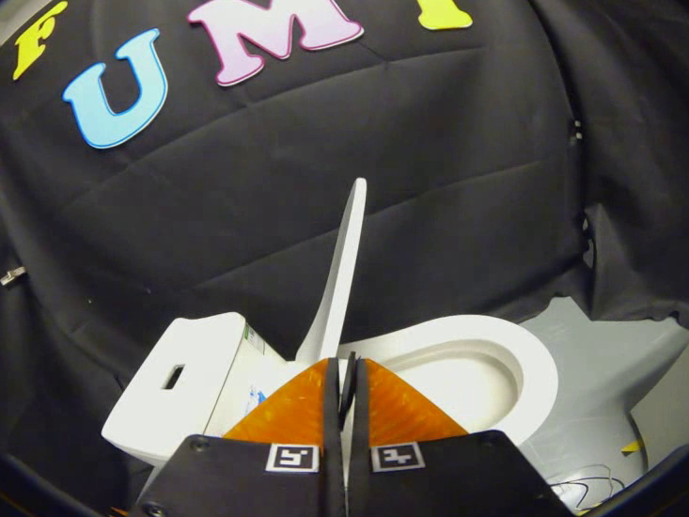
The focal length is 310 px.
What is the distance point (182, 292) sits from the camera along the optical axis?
0.737 meters

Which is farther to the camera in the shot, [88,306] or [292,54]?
[88,306]

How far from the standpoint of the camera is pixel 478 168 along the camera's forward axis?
703 millimetres

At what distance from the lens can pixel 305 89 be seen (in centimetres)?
57.6

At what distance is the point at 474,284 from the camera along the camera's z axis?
85.9cm

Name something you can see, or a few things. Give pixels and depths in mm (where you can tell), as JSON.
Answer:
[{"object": "grey floor", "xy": [617, 364]}, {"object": "open toilet bowl", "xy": [531, 369], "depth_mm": 379}, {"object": "tank", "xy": [173, 393], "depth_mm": 366}, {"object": "toilet lid", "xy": [340, 271]}]

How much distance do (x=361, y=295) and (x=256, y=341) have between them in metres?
0.353

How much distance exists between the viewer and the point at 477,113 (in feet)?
2.091

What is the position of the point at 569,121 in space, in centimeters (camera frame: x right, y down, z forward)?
(68.7, -46.4, 66.0)

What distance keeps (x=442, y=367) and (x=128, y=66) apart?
105.1cm

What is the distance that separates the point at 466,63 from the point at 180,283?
98.1cm

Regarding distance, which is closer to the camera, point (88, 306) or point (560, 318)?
point (88, 306)

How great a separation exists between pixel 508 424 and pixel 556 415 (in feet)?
1.417

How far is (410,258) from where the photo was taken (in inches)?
30.99

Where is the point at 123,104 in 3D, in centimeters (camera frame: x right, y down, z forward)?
(-54.2, -41.6, 51.1)

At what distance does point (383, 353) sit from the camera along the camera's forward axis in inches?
21.18

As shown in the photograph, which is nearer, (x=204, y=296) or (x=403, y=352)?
(x=403, y=352)

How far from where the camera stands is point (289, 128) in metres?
0.611
